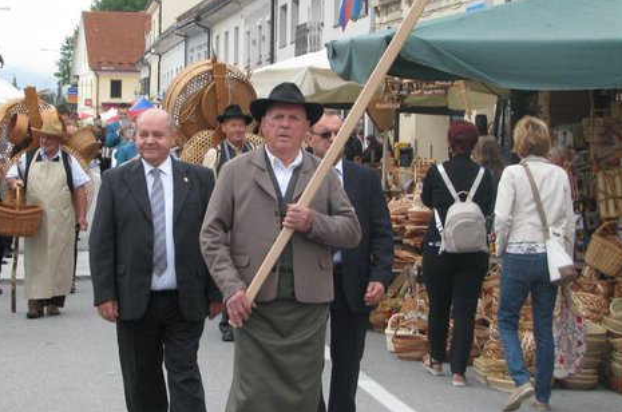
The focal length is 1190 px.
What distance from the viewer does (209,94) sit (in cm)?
1186

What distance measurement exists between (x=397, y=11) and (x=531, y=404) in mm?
19994

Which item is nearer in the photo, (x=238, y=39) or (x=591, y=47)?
(x=591, y=47)

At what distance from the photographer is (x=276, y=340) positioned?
17.2 ft

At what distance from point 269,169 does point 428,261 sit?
368 cm

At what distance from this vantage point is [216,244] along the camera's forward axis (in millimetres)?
5347

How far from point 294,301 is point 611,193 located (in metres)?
5.75

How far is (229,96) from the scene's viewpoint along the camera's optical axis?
39.3 ft

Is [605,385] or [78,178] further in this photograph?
[78,178]

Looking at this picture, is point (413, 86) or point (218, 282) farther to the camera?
point (413, 86)

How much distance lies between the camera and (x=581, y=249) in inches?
411

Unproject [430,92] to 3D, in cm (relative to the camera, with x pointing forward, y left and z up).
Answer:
(1378, -138, 131)

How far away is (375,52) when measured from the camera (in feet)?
30.9

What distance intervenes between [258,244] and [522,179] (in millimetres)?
3017

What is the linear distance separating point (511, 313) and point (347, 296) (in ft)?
6.01

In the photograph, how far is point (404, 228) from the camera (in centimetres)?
1118

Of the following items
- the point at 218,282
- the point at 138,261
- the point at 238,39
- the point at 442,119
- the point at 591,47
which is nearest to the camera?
the point at 218,282

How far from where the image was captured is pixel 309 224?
5103 millimetres

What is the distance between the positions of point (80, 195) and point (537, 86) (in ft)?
16.8

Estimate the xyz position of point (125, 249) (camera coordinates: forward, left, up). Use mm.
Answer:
(6256, 978, -229)

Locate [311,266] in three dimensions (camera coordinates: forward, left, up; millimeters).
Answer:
(5316, 0, -271)

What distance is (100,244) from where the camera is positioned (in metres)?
6.28

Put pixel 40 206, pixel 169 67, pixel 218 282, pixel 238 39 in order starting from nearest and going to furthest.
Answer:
1. pixel 218 282
2. pixel 40 206
3. pixel 238 39
4. pixel 169 67
